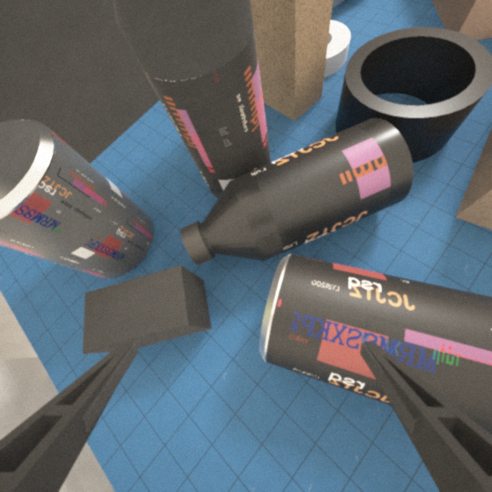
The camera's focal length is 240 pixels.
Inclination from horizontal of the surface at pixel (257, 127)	90°
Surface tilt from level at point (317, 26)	90°
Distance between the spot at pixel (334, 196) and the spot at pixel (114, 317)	15.8cm
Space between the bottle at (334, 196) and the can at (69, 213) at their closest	4.5cm
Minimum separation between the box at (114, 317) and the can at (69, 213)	2.4cm
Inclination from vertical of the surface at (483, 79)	90°
